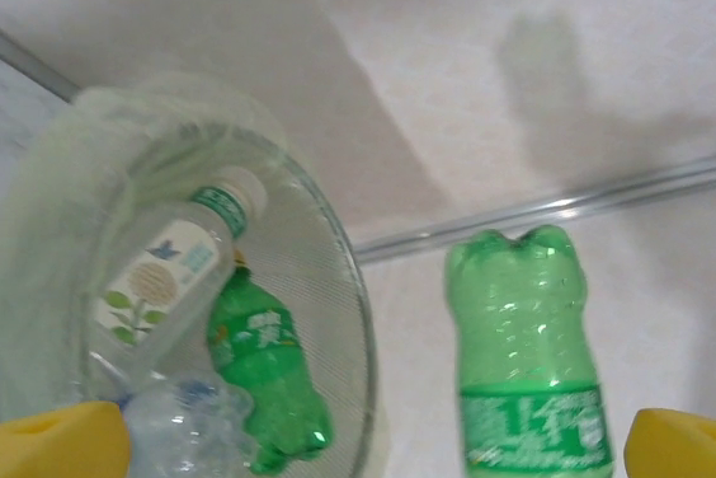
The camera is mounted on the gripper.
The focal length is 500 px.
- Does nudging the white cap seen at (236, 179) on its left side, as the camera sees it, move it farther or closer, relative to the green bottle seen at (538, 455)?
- closer
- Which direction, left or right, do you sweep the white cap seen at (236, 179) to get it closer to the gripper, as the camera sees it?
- right
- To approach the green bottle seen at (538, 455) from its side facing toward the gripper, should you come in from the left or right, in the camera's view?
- left
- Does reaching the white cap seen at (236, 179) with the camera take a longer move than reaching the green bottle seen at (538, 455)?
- yes
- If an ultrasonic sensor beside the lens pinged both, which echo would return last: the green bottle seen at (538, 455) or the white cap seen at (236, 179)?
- the white cap
